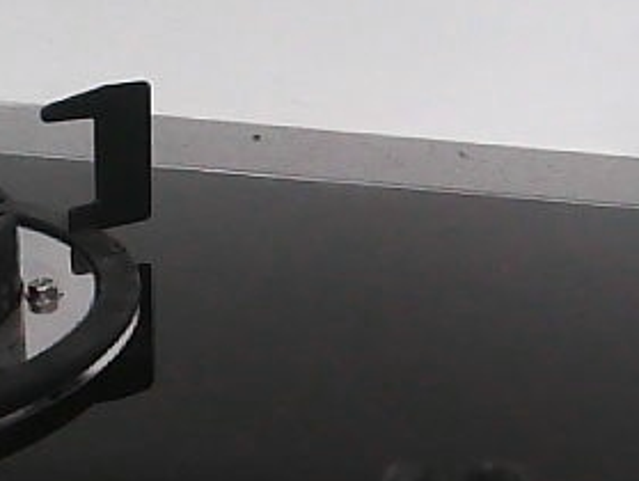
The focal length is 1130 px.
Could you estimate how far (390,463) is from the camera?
298 millimetres

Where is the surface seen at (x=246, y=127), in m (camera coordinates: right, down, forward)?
(-0.037, -0.057, 0.578)

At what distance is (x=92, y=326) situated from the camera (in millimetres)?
343

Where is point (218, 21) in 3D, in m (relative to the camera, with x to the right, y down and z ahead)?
(-0.049, -0.107, 0.564)

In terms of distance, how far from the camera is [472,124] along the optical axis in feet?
1.861

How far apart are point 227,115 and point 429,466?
1.045 ft

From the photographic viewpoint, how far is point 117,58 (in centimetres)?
57.9

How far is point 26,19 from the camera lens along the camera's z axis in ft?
1.893

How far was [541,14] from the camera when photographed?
0.541 m

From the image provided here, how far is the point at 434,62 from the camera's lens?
1.829ft

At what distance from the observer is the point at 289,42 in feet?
1.847

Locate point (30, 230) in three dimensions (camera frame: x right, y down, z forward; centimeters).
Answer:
(-9.7, -0.4, 40.1)

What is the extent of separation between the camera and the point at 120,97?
387 millimetres
